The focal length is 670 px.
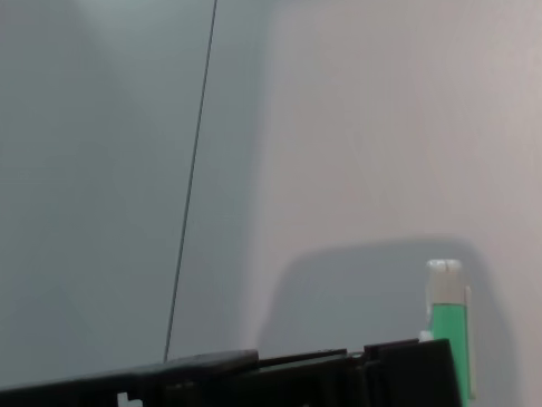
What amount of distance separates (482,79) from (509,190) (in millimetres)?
97

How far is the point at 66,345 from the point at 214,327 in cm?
15.9

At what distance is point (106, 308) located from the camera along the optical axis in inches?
25.51

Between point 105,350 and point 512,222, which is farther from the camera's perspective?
point 105,350

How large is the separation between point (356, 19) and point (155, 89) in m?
0.218

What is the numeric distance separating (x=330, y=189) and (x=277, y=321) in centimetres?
12.0

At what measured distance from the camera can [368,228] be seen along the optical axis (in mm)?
547

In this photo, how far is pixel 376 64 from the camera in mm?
591

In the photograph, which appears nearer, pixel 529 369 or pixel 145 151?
pixel 529 369

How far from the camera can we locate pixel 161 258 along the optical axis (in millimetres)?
628

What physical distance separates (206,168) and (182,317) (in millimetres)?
139

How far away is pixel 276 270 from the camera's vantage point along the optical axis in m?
0.573

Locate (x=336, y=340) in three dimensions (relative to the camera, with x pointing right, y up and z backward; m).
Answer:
(0.052, -0.108, -0.537)

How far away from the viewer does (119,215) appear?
662mm

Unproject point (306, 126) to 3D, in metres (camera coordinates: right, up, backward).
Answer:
(0.032, 0.069, -0.602)

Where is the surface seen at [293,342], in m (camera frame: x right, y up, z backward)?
(0.019, -0.114, -0.554)

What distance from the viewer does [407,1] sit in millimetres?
597

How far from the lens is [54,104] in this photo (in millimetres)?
748

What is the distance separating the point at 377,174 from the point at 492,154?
92 millimetres

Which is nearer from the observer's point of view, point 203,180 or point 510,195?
point 510,195

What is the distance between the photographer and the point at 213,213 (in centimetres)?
62.0
